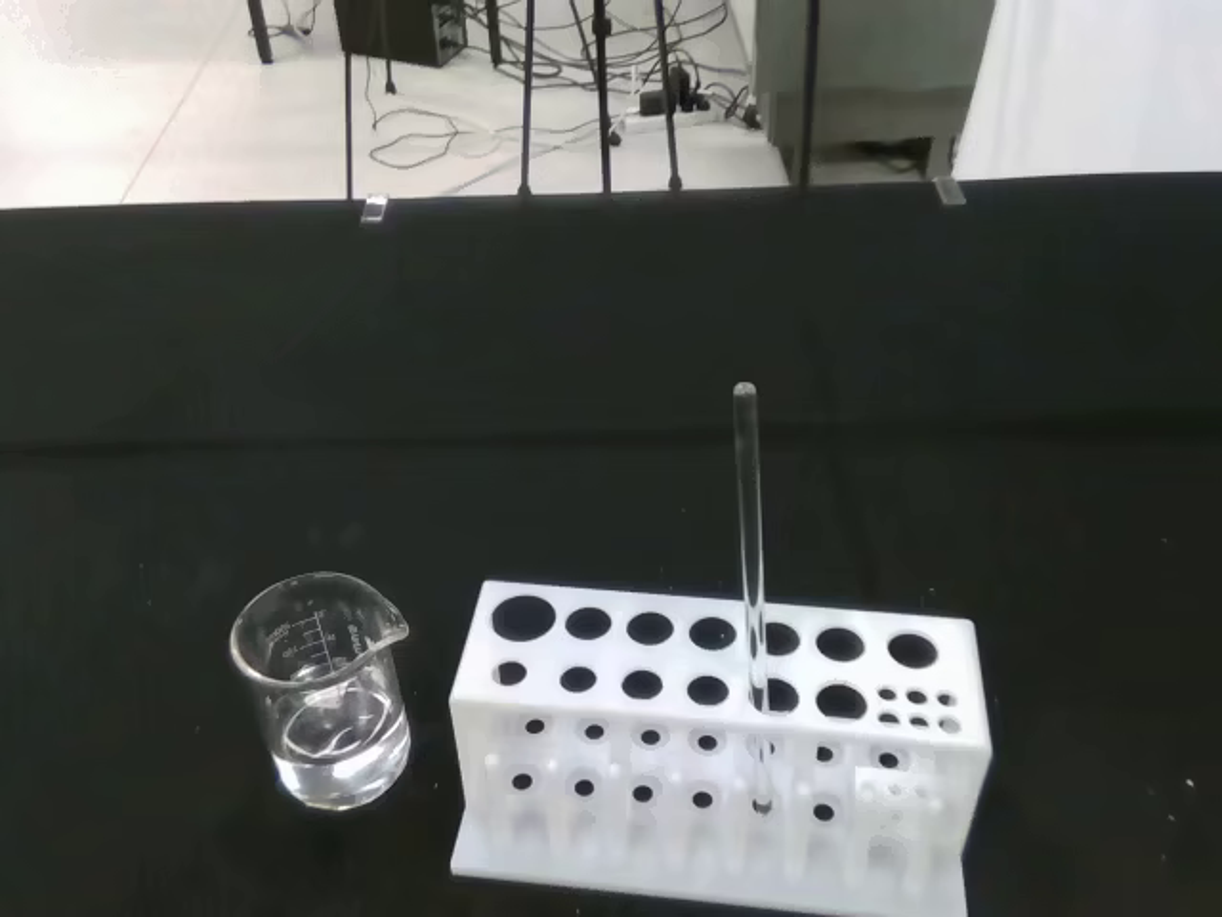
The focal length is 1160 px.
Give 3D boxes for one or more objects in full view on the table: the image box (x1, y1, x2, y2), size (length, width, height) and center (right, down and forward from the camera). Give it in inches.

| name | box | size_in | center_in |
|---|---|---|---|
| glass beaker | [229, 573, 411, 810] | [2.8, 2.7, 3.8] | [-5.3, 4.4, 21.8] |

